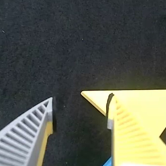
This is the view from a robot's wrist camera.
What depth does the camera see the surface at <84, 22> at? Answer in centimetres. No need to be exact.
19 centimetres.
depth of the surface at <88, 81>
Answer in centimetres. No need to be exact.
18 centimetres.
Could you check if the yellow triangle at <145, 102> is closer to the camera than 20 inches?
Yep.
